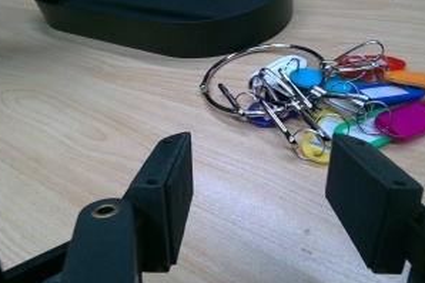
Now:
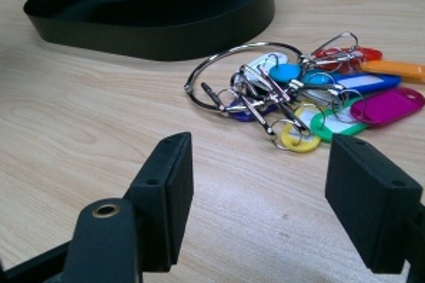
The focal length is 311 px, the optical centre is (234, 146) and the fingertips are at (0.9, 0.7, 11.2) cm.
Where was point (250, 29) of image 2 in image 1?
[268, 29]
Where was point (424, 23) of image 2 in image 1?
out of view
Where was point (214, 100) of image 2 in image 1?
[232, 103]
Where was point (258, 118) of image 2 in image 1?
[279, 125]
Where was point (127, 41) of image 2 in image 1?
[140, 35]
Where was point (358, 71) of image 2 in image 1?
[381, 81]
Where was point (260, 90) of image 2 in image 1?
[280, 95]
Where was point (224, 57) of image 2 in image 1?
[240, 57]
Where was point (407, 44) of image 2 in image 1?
out of view
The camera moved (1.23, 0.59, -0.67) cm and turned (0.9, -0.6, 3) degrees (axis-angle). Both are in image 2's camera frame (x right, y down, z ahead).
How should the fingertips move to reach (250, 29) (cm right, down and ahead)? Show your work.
Match in image 1: (268, 29)
Lens distortion: small
Corrected for the turn = (268, 29) rotated by (-0.9, 0.6, -3) degrees = (265, 33)
Shift in x = 265 - 250 = 15 px
Pixels from centre = 265 - 234 = 31 px
Depth = (focal length × move right - pixels from centre × move ahead) / shift = (311 × 1.23 - 31 × (-0.67)) / 15 = (382.53 - (-20.77)) / 15 = 403.3 / 15 = 26.9 cm
Right of the camera = (x - centre x) × depth / focal length = (250 - 234) × 26.9 / 311 = 1.4 cm
Down from the camera = (y - centre y) × depth / focal length = (29 - 146) × 26.9 / 311 = -10.1 cm
Offset = (right, down, depth) - fingertips = (1.4, -10.1, 26.9) - (0.9, 0.7, 11.2) = (0.5, -10.8, 15.7) cm
Would closing now pinch that exact spot? no
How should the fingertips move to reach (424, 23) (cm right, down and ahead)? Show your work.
Match in image 1: out of view, so can't triangulate
Estimated depth ≈ 24.2 cm
Right of the camera ≈ 14.9 cm
Down from the camera ≈ -9.7 cm
Offset = (right, down, depth) - fingertips = (14.9, -9.7, 24.2) - (0.9, 0.7, 11.2) = (14.0, -10.4, 13.0) cm
Would closing now pinch that exact spot? no
